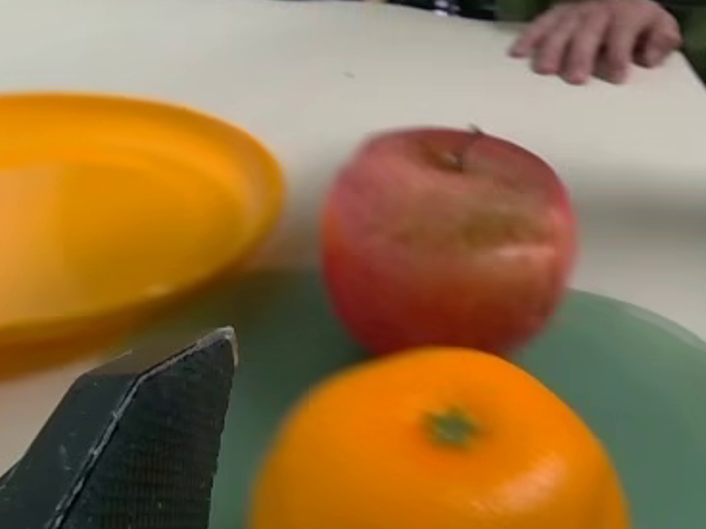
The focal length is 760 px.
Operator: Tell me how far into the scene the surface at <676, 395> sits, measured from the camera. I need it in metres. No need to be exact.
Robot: roughly 0.23 metres
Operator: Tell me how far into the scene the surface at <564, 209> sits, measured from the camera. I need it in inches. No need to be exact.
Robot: roughly 8 inches
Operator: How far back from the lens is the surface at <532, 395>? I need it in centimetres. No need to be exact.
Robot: roughly 15 centimetres
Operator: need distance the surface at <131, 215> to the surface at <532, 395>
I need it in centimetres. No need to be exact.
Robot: roughly 22 centimetres
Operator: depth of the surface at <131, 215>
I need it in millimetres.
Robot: roughly 326 millimetres
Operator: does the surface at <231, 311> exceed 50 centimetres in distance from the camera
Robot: no
